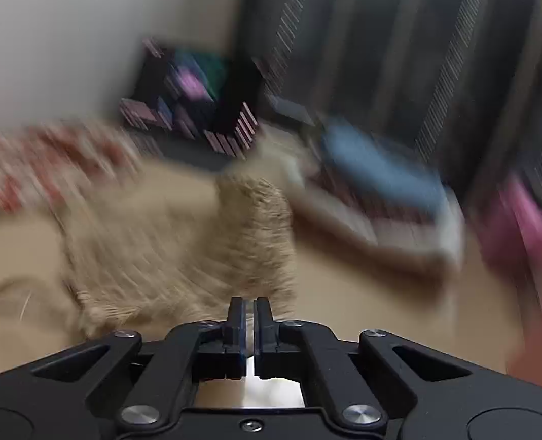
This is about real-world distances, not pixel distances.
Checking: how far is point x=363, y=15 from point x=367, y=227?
47.6 centimeters.
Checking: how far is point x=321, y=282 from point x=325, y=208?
10.1 centimeters.
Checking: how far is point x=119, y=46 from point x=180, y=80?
16.8 centimeters.
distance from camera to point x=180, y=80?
70.7 centimeters.
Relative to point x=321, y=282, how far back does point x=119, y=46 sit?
25.0 centimeters.
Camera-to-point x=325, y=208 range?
49.4 centimeters.
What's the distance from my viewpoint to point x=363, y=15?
67.8 centimeters.
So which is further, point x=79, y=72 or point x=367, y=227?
Point x=79, y=72.
